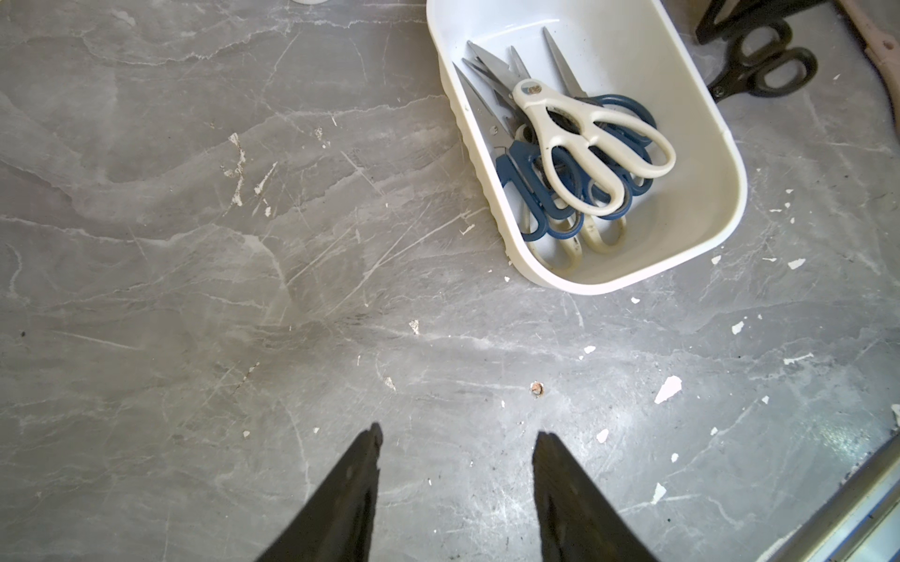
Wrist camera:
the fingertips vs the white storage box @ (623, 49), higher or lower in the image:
lower
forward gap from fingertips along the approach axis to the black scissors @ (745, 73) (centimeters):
27.0
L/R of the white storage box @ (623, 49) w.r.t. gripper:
right
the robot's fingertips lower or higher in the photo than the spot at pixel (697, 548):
higher
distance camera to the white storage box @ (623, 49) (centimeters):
26.5
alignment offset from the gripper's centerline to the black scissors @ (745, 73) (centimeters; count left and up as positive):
(-26.8, +11.1)
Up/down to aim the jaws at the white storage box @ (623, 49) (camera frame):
up
